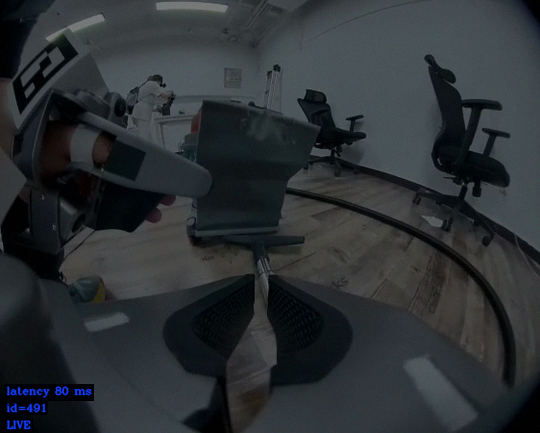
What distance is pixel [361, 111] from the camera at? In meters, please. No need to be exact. 1.3
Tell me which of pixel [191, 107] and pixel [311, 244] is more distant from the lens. pixel [191, 107]
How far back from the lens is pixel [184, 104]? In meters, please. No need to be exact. 2.6
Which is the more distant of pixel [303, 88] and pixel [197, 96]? pixel [197, 96]
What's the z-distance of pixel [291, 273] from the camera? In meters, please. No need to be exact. 0.4
